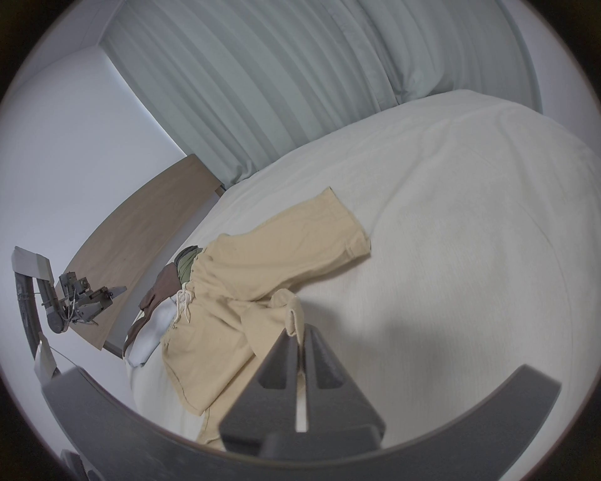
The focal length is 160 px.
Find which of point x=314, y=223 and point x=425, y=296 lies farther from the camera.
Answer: point x=314, y=223
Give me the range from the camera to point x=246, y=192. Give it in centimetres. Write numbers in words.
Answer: eighty-four centimetres
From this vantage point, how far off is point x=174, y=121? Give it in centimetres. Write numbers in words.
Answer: ninety-one centimetres
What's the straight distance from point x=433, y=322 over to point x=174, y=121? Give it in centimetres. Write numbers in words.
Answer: one hundred seventy-two centimetres
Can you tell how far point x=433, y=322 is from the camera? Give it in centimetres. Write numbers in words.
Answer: ten centimetres
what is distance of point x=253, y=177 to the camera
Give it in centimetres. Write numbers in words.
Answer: one hundred nine centimetres
